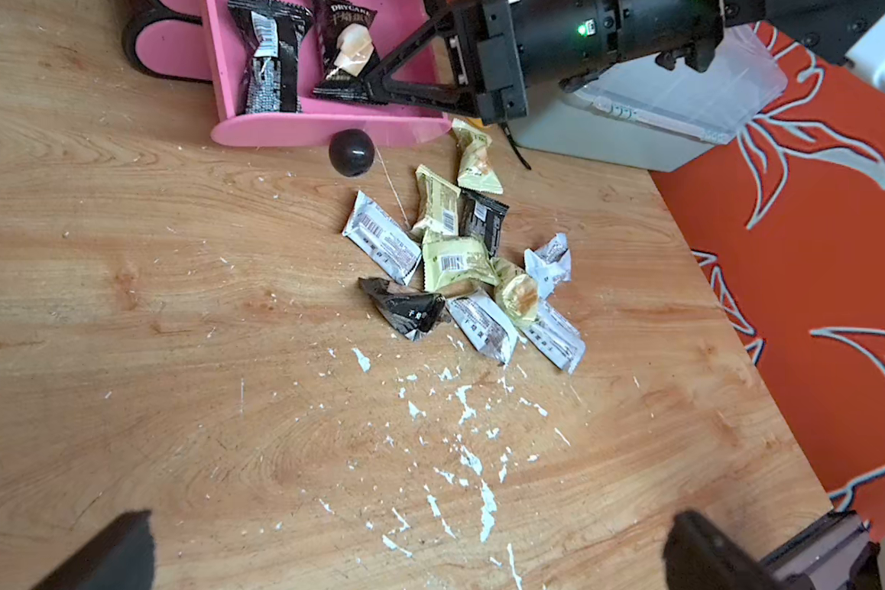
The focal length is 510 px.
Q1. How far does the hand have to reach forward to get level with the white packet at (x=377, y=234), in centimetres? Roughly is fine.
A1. 33 cm

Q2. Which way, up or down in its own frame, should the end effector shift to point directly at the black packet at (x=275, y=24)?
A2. up

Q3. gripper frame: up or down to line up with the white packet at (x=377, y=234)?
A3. down

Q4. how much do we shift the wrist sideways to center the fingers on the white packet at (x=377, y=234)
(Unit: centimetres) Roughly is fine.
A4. left: 2 cm

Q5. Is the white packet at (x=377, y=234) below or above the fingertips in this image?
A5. above

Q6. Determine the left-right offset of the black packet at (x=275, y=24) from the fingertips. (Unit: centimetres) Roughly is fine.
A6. left: 8 cm

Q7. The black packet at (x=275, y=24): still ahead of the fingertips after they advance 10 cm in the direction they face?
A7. yes

